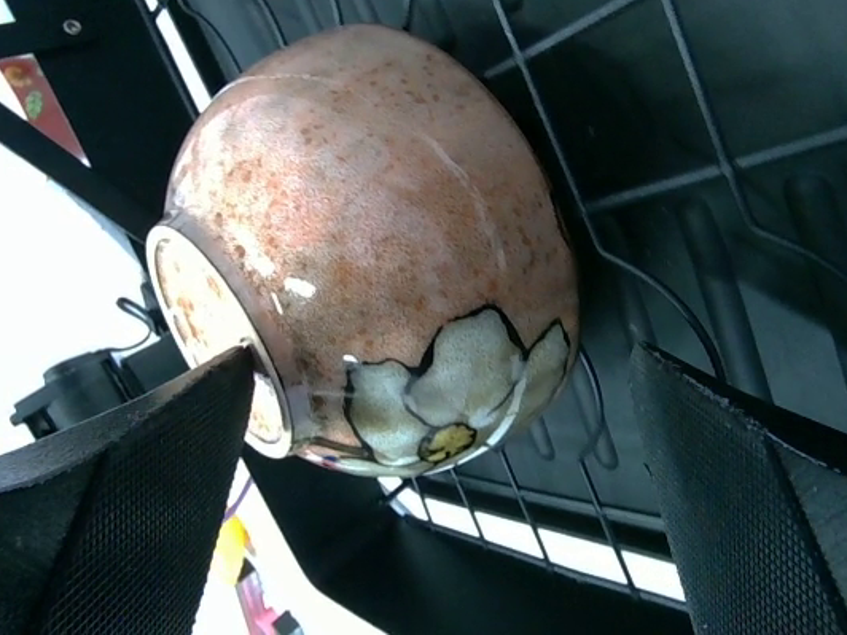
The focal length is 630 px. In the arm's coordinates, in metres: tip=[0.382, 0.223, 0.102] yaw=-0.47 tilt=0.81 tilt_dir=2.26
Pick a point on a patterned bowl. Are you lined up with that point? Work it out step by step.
Patterned bowl: at (360, 228)
Where the gripper would land, going straight down: (443, 338)
Error right in the image ≈ -0.006 m
Error up in the image ≈ 0.035 m
Image right, in the arm's axes = (cos(yaw), sin(yaw)) = (cos(-0.47), sin(-0.47)) = (0.892, -0.453)
Image up, in the arm's axes = (-sin(yaw), cos(yaw)) = (0.453, 0.892)
Move = error right · image right + error up · image up = -0.006 · (0.892, -0.453) + 0.035 · (0.453, 0.892) = (0.011, 0.034) m
New position = tip + move = (0.382, 0.223) + (0.011, 0.034) = (0.393, 0.257) m
Distance to move = √(0.011² + 0.034²) = 0.036 m
Lined up (within 0.02 m)? 0.036 ≥ 0.02, so no
